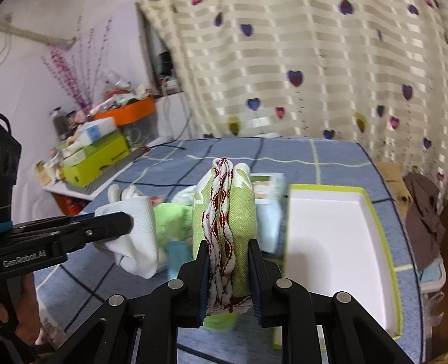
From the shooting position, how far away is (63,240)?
88mm

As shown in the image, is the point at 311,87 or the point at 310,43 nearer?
the point at 310,43

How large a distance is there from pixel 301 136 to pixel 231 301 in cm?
72.8

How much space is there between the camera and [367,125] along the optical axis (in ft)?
1.79

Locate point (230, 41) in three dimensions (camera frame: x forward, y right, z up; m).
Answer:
(0.546, 0.019, 0.478)

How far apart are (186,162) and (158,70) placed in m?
0.53

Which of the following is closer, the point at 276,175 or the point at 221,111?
the point at 276,175

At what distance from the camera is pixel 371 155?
581 millimetres

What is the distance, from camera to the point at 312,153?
20.79 inches

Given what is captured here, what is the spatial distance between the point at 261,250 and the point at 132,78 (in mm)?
974

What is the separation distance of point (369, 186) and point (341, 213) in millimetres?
123

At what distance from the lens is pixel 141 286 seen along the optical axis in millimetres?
252

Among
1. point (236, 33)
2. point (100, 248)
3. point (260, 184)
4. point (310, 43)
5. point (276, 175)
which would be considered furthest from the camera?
point (236, 33)

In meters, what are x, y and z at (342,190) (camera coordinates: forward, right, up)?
(0.330, 0.228, -0.012)

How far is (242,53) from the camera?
1.825ft

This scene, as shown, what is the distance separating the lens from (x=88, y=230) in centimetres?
11.7

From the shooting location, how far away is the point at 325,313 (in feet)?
0.19

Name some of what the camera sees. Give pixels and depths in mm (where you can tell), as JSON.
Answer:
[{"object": "heart-patterned curtain", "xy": [308, 67], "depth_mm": 536}, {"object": "brown cloth", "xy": [422, 215]}, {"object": "sock", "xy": [134, 230], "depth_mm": 149}, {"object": "orange basin", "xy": [125, 113], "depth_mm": 708}]
